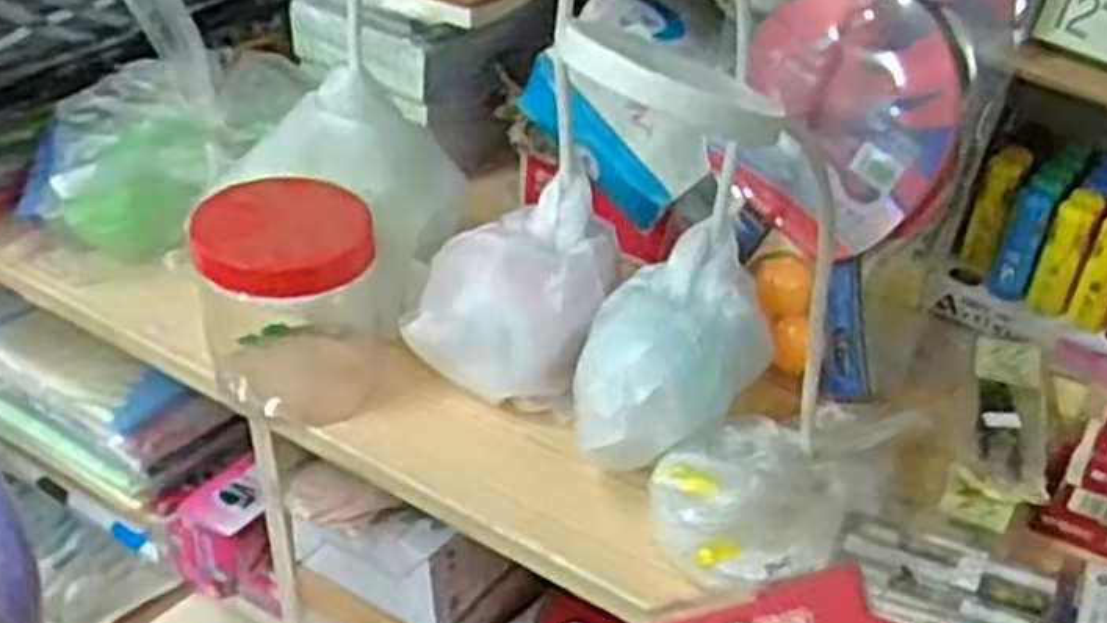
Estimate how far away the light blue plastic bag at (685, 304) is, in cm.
74.7
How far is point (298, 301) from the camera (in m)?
0.713
